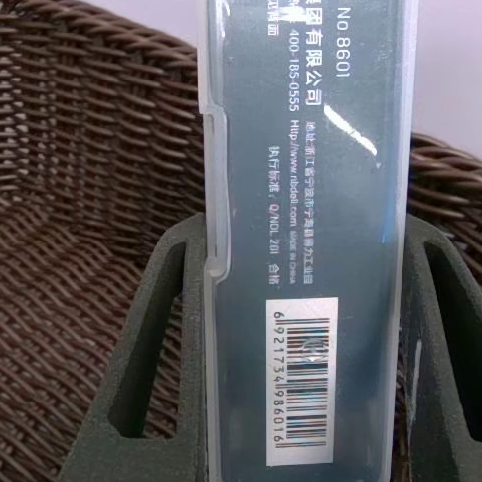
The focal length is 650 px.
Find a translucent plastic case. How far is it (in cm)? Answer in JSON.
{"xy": [307, 53], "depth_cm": 13.2}
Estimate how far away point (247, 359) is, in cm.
15.0
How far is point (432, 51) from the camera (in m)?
0.212
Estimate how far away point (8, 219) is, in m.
0.318
